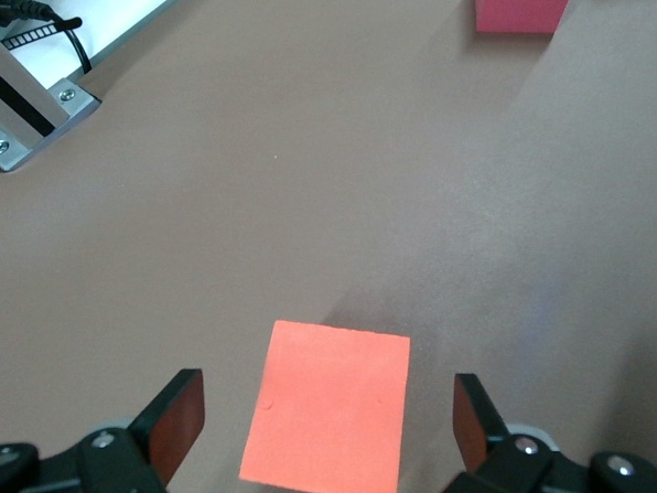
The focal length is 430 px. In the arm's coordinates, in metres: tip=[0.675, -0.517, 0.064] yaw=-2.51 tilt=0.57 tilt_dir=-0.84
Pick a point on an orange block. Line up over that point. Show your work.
Orange block: pixel (329, 413)
Where the gripper would land: (331, 396)
Error right in the picture: about -0.001 m
Error up in the picture: about -0.006 m
Picture right, in the arm's axes = (cos(yaw), sin(yaw)) = (cos(-2.51), sin(-2.51)) = (-0.807, -0.590)
Picture up, in the arm's axes = (-sin(yaw), cos(yaw)) = (0.590, -0.807)
Move = error right * picture right + error up * picture up = -0.001 * (-0.807, -0.590) + (-0.006) * (0.590, -0.807) = (-0.003, 0.005) m
New position = tip + move = (0.675, -0.517) + (-0.003, 0.005) = (0.672, -0.512) m
Length of the move = sqrt((-0.003)^2 + 0.005^2) = 0.006 m
Already lined up (within 0.02 m)? 0.006 < 0.02, so yes
